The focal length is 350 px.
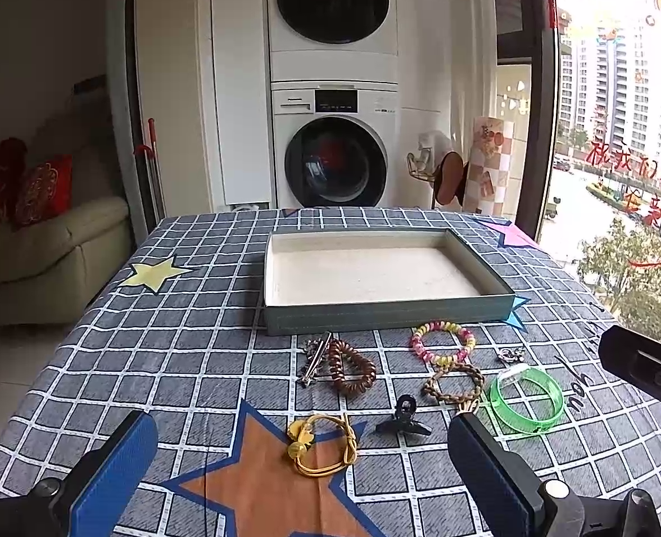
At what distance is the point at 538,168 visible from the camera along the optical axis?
1.220m

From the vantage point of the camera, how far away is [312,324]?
13.82 inches

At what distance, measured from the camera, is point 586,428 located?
23.1 cm

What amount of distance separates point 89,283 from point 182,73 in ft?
2.871

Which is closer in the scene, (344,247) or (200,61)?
(344,247)

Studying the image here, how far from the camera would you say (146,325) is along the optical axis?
36.2cm

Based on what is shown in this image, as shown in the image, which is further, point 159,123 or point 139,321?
point 159,123

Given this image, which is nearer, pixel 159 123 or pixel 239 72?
pixel 159 123

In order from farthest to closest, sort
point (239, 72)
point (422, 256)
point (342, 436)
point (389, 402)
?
1. point (239, 72)
2. point (422, 256)
3. point (389, 402)
4. point (342, 436)

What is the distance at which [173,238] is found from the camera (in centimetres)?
60.1

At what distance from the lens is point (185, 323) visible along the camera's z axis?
0.368 m

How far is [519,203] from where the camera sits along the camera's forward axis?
1357mm

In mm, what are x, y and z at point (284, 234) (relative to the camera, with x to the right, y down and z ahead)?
(-69, -53, 523)

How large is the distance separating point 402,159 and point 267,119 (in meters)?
0.672

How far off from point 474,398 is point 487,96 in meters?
1.503

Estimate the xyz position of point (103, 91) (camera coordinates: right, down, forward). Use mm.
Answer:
(-1260, -1087, 1504)

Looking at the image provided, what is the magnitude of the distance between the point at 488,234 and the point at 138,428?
0.684m

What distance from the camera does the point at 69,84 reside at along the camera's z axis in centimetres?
161.4

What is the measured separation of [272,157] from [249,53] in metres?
0.535

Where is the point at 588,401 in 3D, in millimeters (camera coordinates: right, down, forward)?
(265, 121, 260)

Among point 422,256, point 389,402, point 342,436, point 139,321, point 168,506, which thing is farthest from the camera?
point 422,256

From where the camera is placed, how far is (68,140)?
4.648 ft

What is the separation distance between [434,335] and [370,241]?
0.225 metres
